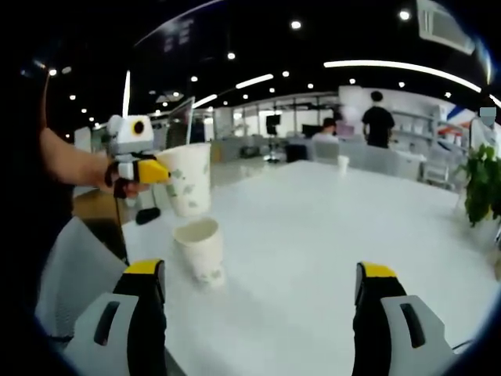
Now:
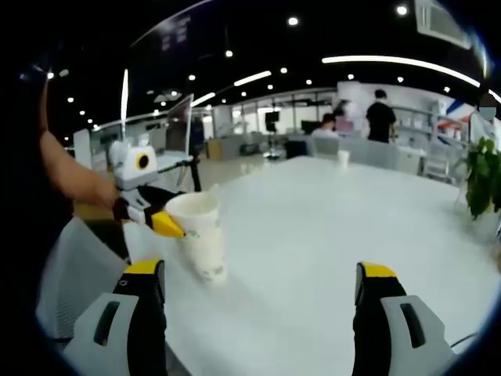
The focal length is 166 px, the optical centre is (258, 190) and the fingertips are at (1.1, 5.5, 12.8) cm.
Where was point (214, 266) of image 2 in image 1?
[212, 270]
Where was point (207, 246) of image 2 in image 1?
[205, 251]
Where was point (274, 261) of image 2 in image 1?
[271, 265]
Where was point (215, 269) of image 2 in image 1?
[213, 273]
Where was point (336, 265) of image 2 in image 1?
[333, 269]
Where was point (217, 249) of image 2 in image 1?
[214, 254]
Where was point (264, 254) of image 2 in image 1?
[261, 259]
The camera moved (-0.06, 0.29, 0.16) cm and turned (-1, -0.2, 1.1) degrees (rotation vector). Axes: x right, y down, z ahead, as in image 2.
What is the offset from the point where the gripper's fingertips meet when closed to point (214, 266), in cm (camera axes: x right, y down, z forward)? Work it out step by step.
Match in image 1: (212, 270)
Lens distortion: too large to triangulate
Estimated depth ≈ 22.3 cm
Right of the camera ≈ -6.6 cm
Down from the camera ≈ 11.4 cm
Offset = (right, down, depth) - fingertips = (-6.6, 11.4, 22.3) - (1.1, 5.5, 12.8) = (-7.7, 5.9, 9.5) cm
Between the fingers? no
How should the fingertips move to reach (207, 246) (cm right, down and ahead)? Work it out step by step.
Match in image 1: (205, 251)
Lens distortion: small
Without the rotation = (205, 251) rotated by (1, 0.2, -1.1) degrees = (207, 249)
Shift in y = 249 - 246 = 3 px, too small to triangulate
Estimated depth ≈ 20.5 cm
Right of the camera ≈ -6.7 cm
Down from the camera ≈ 7.5 cm
Offset = (right, down, depth) - fingertips = (-6.7, 7.5, 20.5) - (1.1, 5.5, 12.8) = (-7.8, 2.0, 7.7) cm
Between the fingers? no
